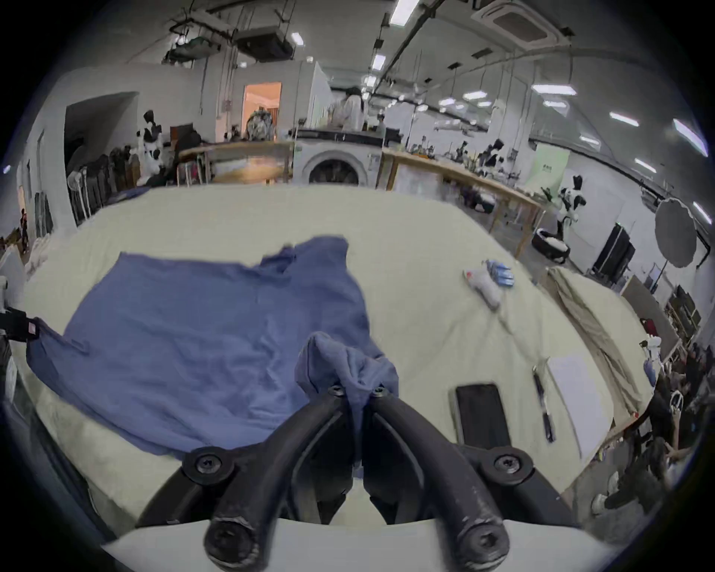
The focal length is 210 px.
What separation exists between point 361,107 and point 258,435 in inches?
133.20

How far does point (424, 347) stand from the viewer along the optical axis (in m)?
0.30

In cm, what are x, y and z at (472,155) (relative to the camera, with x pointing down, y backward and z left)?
(-406.2, -516.0, -357.2)

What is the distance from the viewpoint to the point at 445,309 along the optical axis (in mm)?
370

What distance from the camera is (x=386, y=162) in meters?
1.36

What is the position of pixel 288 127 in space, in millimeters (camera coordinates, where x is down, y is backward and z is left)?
(-4437, -4652, 1945)

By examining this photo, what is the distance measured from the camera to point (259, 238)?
1.542ft

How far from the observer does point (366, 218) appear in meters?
0.65

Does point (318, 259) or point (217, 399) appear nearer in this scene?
point (217, 399)

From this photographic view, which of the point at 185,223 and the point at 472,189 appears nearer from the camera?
the point at 185,223

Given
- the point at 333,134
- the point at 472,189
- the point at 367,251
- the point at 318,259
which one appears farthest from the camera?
the point at 472,189

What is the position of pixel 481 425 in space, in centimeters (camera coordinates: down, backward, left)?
(17.6, -19.9, -15.6)

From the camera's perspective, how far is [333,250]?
42.3cm

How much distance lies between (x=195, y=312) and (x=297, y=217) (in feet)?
1.32

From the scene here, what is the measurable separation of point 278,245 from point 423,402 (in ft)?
1.38

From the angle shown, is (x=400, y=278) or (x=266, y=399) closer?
(x=266, y=399)

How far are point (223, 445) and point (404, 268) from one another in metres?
0.44

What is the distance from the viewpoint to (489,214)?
3.60 metres

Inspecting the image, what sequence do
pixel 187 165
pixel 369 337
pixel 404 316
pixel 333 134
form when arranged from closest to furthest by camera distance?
pixel 369 337 → pixel 404 316 → pixel 333 134 → pixel 187 165

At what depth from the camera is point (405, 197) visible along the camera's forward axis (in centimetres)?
93.7

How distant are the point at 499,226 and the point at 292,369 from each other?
13.566 ft

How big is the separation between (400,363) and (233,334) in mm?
240

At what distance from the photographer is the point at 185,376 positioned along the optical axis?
0.20 metres
